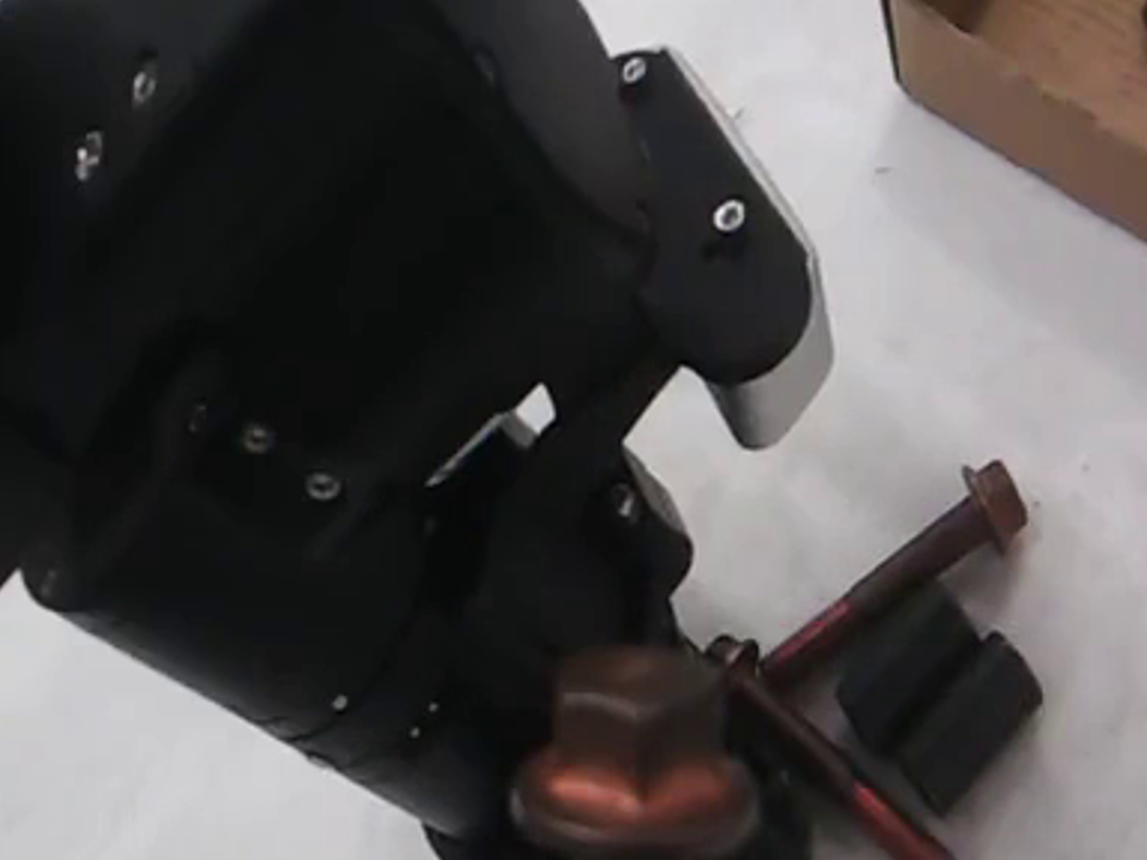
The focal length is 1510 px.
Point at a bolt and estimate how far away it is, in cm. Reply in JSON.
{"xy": [990, 518], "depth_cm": 33.3}
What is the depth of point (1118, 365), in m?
0.35
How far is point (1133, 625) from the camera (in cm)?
33.1
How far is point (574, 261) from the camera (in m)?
0.20
